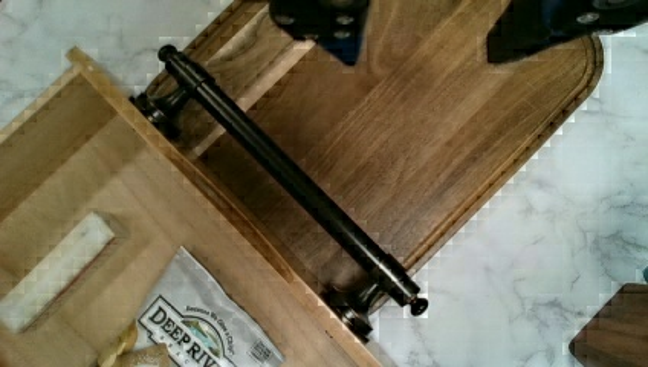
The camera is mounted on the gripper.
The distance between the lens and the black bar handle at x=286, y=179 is 14.8 inches.
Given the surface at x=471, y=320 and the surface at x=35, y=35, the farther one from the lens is the surface at x=35, y=35.
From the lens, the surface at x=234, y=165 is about 17.7 inches away.
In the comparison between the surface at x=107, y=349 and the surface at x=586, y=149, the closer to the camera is the surface at x=107, y=349.
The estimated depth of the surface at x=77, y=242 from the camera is 15.5 inches.
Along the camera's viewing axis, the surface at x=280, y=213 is 17.4 inches out.
